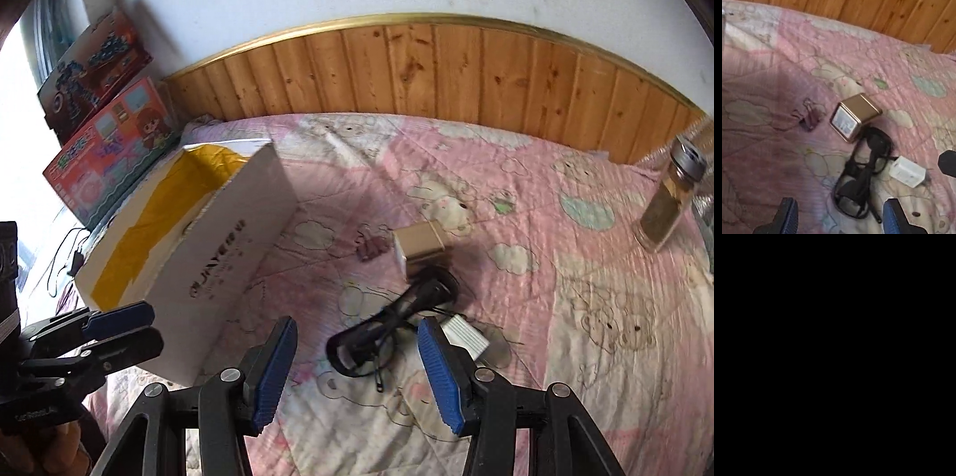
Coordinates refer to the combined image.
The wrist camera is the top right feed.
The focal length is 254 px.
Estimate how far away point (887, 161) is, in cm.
35.5
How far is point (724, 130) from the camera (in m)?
0.290
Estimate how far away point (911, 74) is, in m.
0.557
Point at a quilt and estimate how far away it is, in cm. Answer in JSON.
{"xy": [767, 97], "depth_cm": 35.1}
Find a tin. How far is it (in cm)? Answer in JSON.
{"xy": [854, 117], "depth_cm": 32.6}
